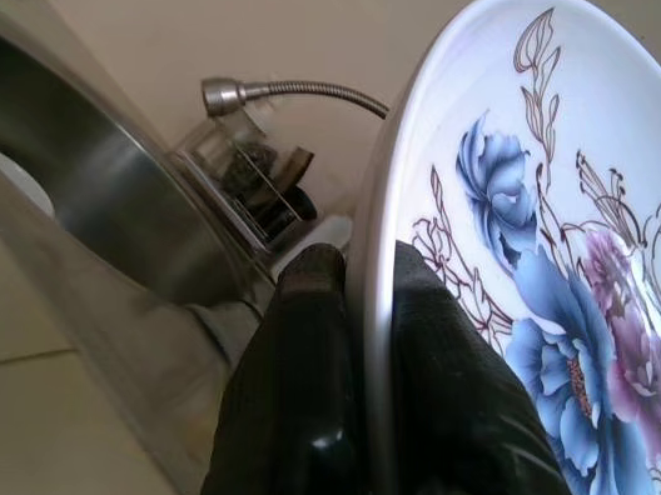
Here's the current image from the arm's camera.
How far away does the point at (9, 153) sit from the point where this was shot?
0.564 m

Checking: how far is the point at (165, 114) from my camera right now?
0.775 m

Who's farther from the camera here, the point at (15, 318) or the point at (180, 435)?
The point at (180, 435)

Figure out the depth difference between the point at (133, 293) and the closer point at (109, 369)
0.090 m

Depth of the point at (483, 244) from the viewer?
0.141 m

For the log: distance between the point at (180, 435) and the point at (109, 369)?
0.047 m

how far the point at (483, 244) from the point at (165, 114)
0.733 m

